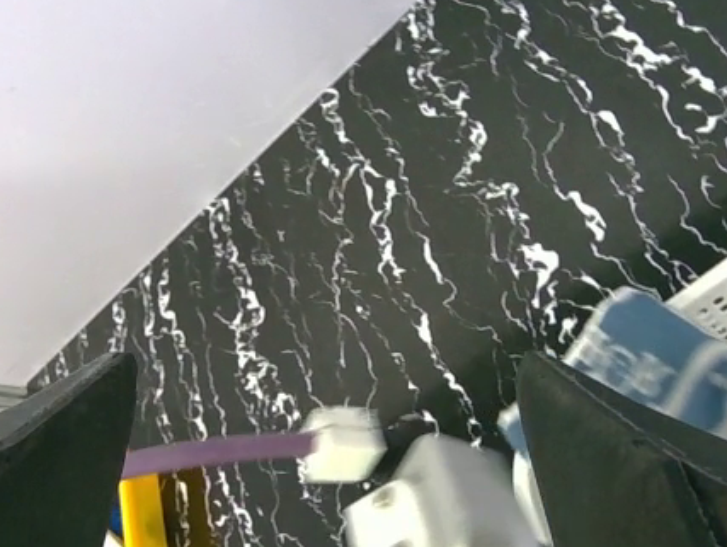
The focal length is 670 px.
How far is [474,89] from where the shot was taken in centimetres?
66.6

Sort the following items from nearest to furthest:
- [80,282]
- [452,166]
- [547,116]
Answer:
[547,116] → [452,166] → [80,282]

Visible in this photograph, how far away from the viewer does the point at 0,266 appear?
865 millimetres

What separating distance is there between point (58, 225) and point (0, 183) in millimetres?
101

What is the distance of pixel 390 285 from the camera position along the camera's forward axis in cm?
66.6

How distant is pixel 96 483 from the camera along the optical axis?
4.73 inches

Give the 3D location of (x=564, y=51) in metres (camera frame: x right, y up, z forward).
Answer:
(0.182, 0.201, 0.613)

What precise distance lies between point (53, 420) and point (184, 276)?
810mm

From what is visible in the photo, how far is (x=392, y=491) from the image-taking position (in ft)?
0.592

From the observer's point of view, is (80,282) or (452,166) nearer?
(452,166)

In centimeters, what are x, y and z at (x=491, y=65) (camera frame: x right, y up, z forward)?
(12.5, 20.4, 66.1)

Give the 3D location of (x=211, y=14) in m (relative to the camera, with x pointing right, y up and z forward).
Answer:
(-0.156, 0.266, 0.679)

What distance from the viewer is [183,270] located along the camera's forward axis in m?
0.895

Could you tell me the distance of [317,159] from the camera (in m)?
0.784

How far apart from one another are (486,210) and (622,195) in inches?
4.82

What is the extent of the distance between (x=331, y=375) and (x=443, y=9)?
1.338 ft

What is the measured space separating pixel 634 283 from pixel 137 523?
58.3 cm

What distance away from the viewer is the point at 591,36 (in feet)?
1.966

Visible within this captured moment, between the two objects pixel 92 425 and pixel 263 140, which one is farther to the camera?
pixel 263 140

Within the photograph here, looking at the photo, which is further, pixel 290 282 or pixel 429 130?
pixel 290 282

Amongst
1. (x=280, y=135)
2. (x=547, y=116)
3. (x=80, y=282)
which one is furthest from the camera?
(x=80, y=282)

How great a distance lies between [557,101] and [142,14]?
409mm

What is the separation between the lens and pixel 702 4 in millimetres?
543
